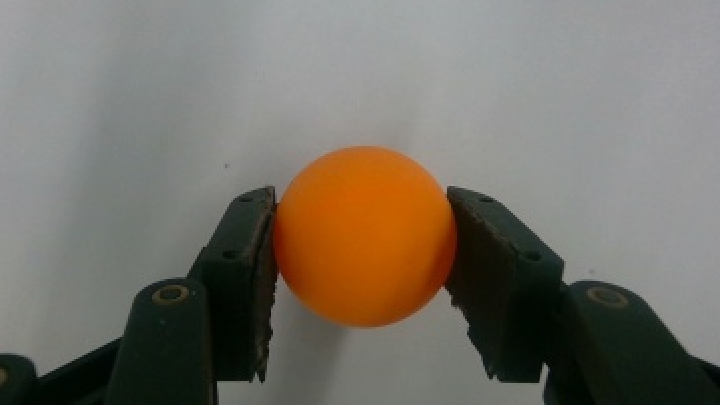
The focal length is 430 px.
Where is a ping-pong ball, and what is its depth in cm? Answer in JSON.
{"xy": [365, 222], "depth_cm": 7.6}
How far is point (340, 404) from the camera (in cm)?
15.0
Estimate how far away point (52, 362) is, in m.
0.151
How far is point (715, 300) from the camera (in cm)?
14.8
